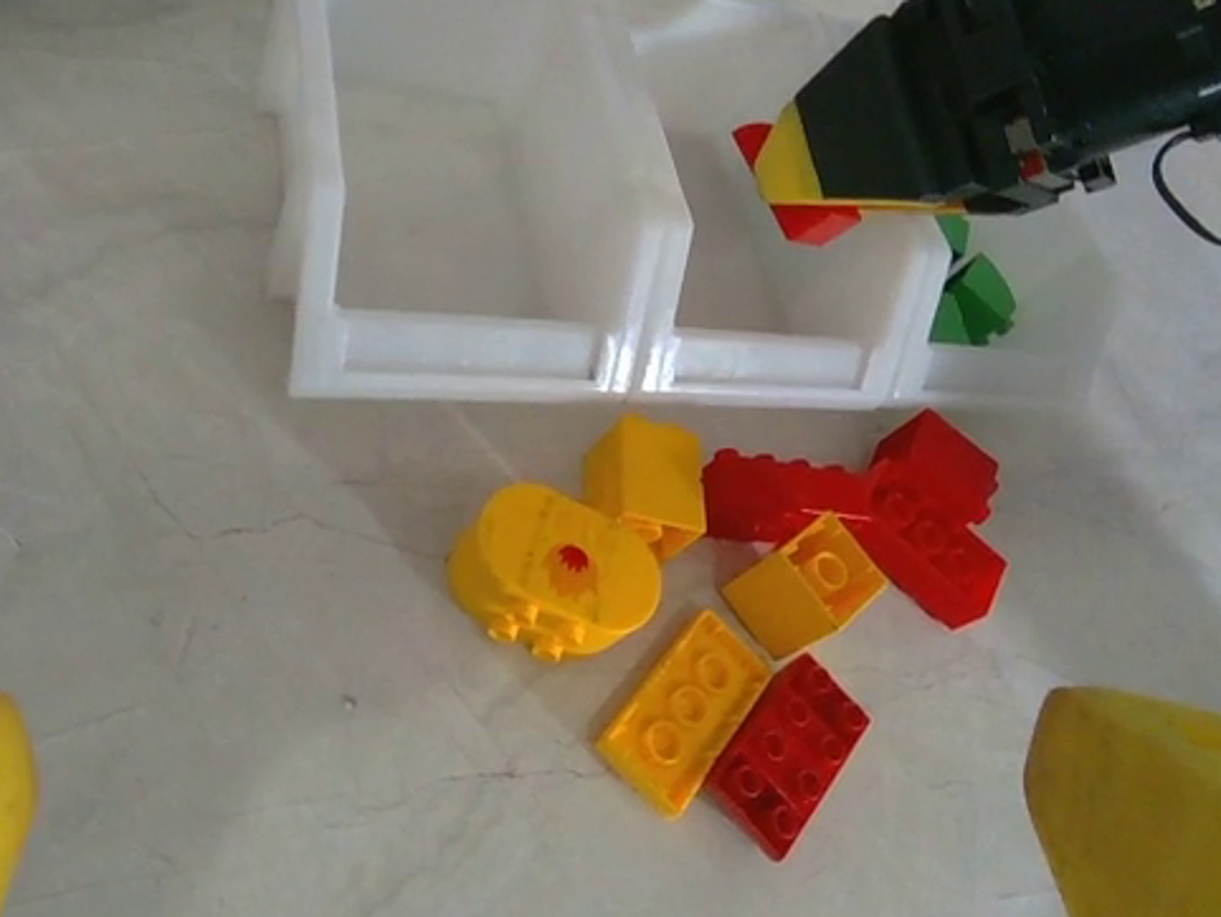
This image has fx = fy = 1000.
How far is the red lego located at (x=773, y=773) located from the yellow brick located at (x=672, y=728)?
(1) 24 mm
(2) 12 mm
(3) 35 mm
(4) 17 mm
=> 3
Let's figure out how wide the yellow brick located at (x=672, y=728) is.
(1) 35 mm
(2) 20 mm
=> 1
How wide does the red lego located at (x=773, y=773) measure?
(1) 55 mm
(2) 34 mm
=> 2
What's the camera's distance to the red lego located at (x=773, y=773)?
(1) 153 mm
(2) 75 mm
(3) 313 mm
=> 3
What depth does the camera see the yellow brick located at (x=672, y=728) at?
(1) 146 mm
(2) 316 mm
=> 2
